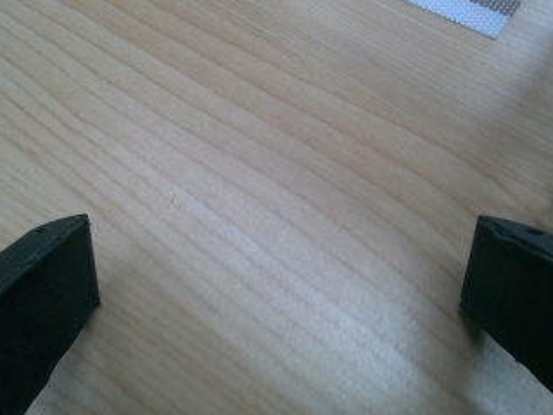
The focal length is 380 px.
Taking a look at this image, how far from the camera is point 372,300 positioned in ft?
0.329

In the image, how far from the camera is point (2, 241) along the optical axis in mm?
98

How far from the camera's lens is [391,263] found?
0.105 meters

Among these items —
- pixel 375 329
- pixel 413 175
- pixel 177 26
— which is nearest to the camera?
pixel 375 329

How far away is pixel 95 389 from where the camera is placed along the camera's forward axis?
8.5 centimetres

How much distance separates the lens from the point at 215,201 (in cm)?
10.9

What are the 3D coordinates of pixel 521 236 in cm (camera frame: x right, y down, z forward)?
(4.6, 0.5, 7.4)

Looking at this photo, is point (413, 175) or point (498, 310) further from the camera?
point (413, 175)

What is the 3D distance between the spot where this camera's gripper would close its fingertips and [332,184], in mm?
23

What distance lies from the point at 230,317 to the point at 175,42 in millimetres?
101

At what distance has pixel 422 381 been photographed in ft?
0.305

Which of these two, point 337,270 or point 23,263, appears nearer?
point 23,263

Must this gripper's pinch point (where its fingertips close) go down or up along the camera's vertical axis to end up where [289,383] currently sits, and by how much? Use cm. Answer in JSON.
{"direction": "down", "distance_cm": 3.3}

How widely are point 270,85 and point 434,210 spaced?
0.217 feet

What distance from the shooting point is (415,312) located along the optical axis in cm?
10.0

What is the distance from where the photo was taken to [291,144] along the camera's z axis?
0.391 feet

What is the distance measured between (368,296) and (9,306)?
3.17 inches

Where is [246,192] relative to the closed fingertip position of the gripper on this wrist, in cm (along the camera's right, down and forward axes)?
(-0.8, -1.3, -0.2)

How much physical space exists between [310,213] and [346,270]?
1.9cm

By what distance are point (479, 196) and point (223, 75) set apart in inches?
3.56

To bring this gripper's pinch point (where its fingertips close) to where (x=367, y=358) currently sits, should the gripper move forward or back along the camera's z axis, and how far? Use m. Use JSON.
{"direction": "back", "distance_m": 0.019}

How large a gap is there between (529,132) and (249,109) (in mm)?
91

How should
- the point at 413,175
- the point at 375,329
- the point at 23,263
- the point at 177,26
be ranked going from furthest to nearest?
the point at 177,26
the point at 413,175
the point at 375,329
the point at 23,263

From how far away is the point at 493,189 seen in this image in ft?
0.385

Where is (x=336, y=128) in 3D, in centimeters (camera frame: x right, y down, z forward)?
(1.9, -2.5, 12.3)

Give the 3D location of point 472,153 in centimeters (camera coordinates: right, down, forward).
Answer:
(6.1, -1.7, 12.3)

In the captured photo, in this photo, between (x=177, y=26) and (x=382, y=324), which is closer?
(x=382, y=324)
